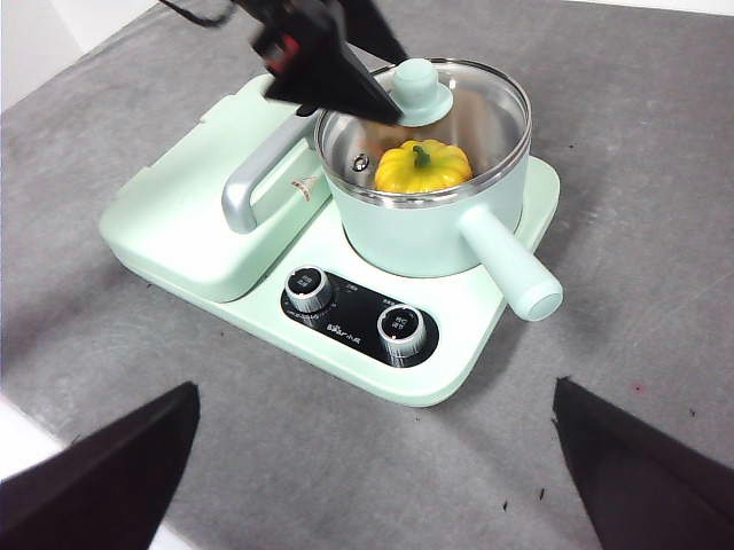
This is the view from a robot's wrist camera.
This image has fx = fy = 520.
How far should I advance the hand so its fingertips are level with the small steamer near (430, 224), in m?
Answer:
0.235
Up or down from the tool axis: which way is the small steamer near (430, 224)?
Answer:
down
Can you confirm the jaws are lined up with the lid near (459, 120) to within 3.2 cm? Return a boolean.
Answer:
False
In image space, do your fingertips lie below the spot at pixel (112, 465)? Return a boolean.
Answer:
False
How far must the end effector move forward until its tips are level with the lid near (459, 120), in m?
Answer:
0.318
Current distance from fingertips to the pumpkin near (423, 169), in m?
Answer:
0.302
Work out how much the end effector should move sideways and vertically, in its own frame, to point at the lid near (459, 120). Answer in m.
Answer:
right: 0.065, up: 0.037
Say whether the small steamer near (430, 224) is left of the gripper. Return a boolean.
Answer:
False
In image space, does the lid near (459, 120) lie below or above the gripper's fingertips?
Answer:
Above
